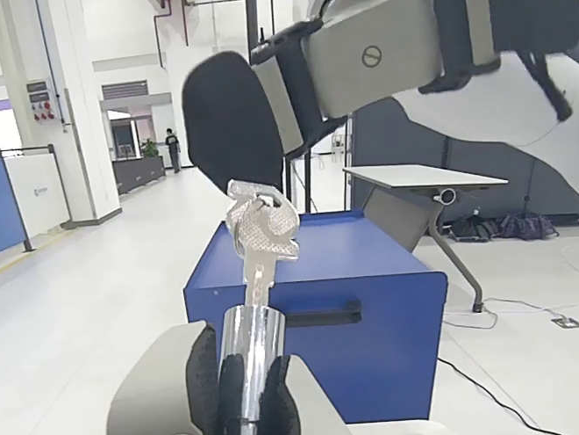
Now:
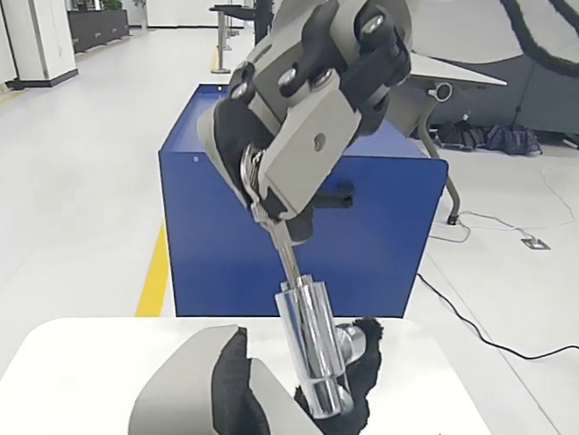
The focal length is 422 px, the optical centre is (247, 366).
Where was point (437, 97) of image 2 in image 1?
[442, 201]
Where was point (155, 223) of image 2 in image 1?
hidden
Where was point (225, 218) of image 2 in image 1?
hidden
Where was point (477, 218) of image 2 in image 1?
[503, 303]
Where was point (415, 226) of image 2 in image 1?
[425, 330]
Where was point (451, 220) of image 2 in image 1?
[476, 308]
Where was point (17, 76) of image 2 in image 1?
[70, 218]
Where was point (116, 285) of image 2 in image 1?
hidden
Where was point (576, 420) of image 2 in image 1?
out of view
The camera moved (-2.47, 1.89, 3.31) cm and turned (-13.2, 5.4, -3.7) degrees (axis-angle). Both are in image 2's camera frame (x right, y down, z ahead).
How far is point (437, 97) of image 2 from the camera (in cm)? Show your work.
In image 1: (442, 201)
Lens distortion: too large to triangulate
Depth: about 201.4 cm
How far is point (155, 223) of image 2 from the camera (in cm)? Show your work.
In image 1: hidden, so can't triangulate
Depth: about 231.1 cm
